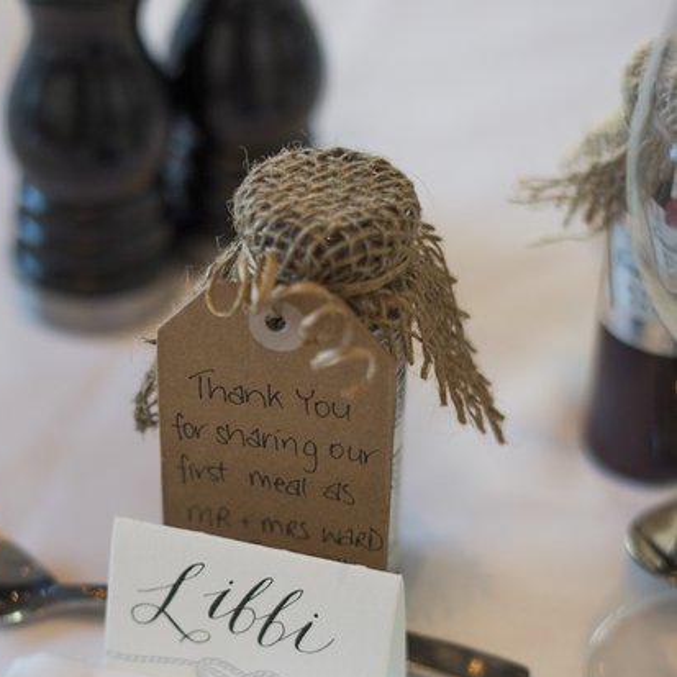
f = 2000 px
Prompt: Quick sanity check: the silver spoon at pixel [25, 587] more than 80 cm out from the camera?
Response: no

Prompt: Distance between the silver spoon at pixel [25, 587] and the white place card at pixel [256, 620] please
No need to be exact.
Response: 8 cm

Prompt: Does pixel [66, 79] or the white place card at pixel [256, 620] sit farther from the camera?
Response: pixel [66, 79]

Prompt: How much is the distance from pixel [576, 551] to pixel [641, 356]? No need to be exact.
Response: 6 cm

